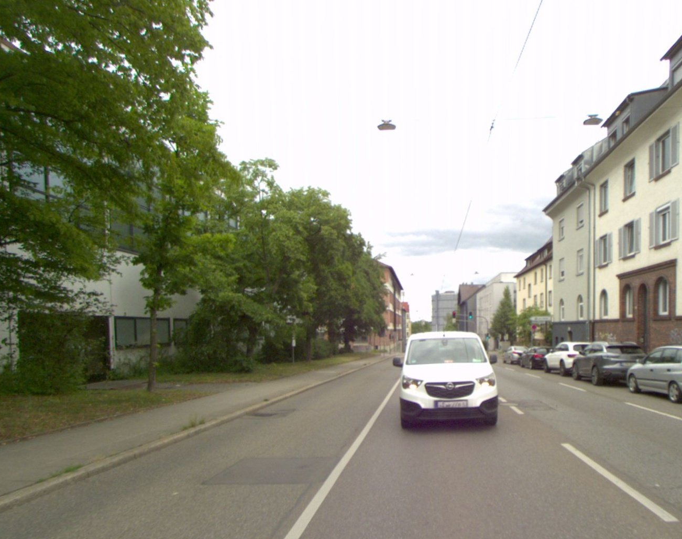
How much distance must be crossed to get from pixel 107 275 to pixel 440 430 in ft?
26.2

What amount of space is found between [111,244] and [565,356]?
1799 cm

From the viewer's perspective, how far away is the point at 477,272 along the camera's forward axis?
150 feet

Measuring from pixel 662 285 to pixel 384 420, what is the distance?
16.7 m

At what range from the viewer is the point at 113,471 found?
666 centimetres

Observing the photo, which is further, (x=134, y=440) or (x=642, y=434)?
(x=134, y=440)

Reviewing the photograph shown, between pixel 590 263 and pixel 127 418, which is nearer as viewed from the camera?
pixel 127 418

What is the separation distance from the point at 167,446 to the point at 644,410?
10396 mm

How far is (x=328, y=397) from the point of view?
50.2ft

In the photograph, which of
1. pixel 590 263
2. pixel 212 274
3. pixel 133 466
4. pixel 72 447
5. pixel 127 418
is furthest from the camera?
pixel 590 263

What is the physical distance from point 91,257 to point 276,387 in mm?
10681

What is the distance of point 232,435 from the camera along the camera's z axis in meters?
9.46

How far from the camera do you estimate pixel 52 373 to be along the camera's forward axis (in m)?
13.6

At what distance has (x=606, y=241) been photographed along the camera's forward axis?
26.8 meters

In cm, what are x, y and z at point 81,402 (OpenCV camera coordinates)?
(-611, 329, 1240)

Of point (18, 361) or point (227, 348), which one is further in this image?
point (227, 348)

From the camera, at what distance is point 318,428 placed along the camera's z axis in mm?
9639

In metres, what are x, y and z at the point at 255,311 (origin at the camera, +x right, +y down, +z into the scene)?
(-3.30, 1.85, 20.58)

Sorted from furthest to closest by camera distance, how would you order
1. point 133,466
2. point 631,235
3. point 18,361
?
point 631,235
point 18,361
point 133,466

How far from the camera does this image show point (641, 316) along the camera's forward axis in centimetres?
2104

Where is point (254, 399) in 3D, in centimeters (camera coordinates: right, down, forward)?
(-242, 387, 1423)

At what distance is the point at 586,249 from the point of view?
96.0ft

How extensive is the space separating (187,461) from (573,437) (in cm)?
631
